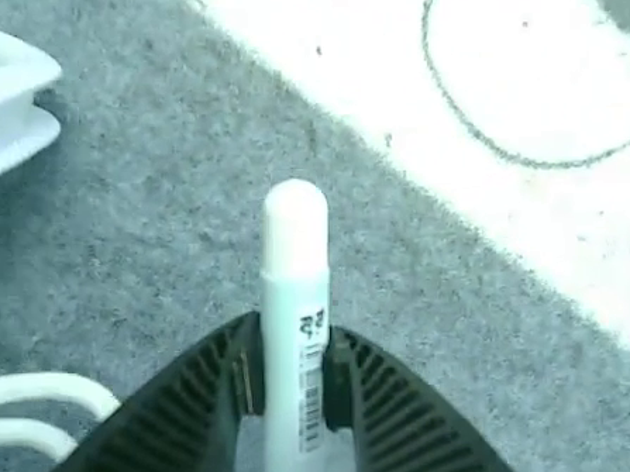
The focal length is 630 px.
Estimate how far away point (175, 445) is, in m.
0.092
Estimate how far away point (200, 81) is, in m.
0.201
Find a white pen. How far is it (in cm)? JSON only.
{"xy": [293, 288], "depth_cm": 11.4}
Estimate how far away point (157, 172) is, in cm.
20.2
